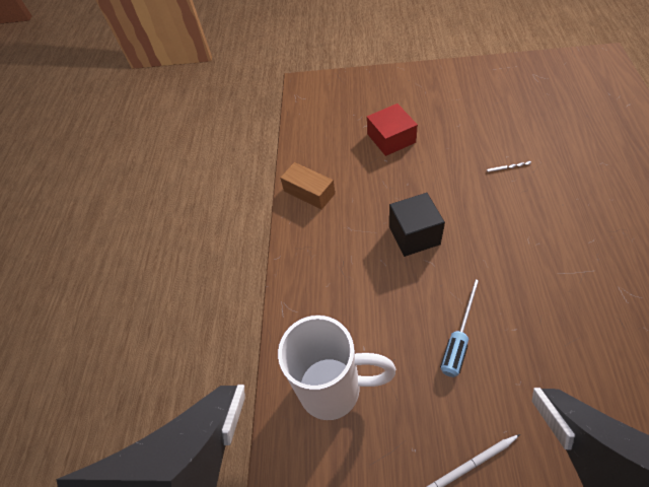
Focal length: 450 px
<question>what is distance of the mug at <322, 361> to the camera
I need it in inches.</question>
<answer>19.4 in or so.</answer>
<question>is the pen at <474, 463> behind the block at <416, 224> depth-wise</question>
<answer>no</answer>
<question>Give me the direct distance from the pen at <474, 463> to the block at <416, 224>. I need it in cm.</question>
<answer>About 25.3 cm apart.</answer>
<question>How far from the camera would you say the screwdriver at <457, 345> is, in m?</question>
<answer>0.472 m from the camera.</answer>
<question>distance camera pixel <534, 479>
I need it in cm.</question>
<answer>Roughly 41.4 cm.</answer>
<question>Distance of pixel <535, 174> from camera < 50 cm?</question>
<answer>no</answer>
